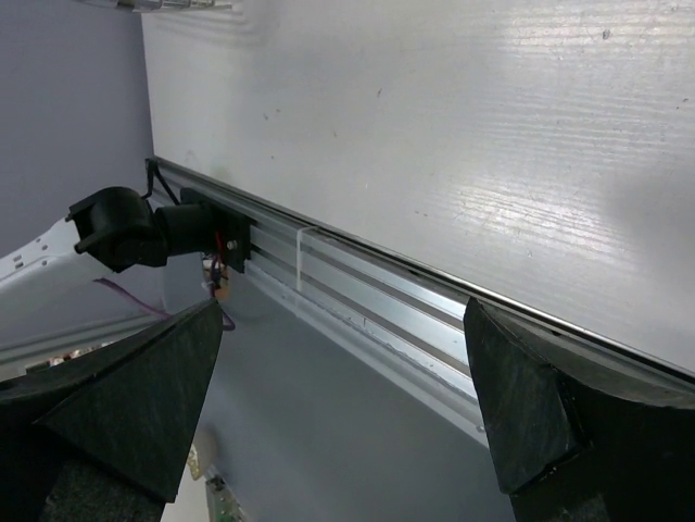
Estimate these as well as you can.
the spot at pixel (x=671, y=72) depth estimate - 17.1 cm
farther from camera (the spot at pixel (x=16, y=452) vs the spot at pixel (x=109, y=26)) - the spot at pixel (x=109, y=26)
depth at the spot at pixel (x=76, y=349) - 73.8 cm
foreground pick, the spot at pixel (x=455, y=186) vs the spot at pixel (x=646, y=173) - the spot at pixel (x=646, y=173)
Distance (the spot at pixel (x=369, y=253), the spot at pixel (x=646, y=173)) - 19.4 cm
the spot at pixel (x=369, y=253) observed depth - 33.5 cm
range the spot at pixel (x=109, y=26) to the spot at pixel (x=16, y=452) - 79.6 cm
3D distance between the spot at pixel (x=76, y=349) and the spot at pixel (x=671, y=72) - 87.0 cm
